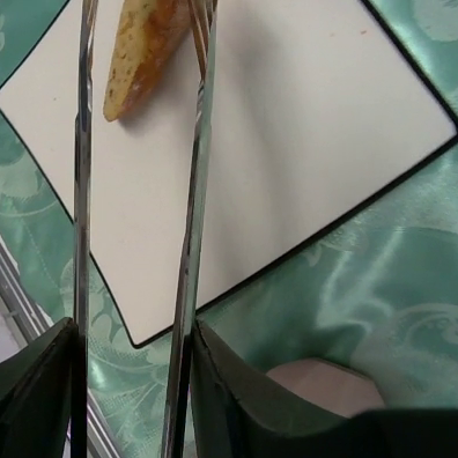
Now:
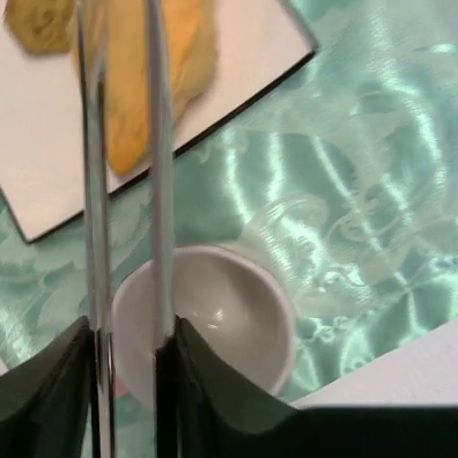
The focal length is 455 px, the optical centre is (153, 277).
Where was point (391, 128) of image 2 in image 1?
out of view
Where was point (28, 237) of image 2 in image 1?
[134, 337]
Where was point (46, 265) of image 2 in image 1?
[158, 359]
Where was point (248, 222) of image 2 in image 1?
[368, 336]
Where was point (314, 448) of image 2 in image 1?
on the gripper
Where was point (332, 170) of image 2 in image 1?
out of view
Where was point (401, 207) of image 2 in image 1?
out of view
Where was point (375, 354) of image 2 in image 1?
out of view
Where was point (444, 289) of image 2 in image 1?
out of view
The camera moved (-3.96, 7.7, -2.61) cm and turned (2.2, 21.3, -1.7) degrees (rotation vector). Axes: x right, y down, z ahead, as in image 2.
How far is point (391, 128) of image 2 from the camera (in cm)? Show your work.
In image 1: out of view, so can't triangulate
Estimated depth ≈ 26.2 cm
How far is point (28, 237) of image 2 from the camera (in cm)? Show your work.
In image 1: (134, 337)
Lens distortion: small
Without the rotation = (134, 337) rotated by (-2.2, -21.3, 1.7) degrees = (-50, 358)
Parallax in y = 358 − 237 = 121 px
Pixels from centre = 358 − 277 = 81 px
Depth = (focal length × move down − pixels from centre × move ahead) / parallax = (455 × 7.7 − 81 × (-2.61)) / 121 = (3503.5 − (-211.41)) / 121 = 3714.91 / 121 = 30.7 cm
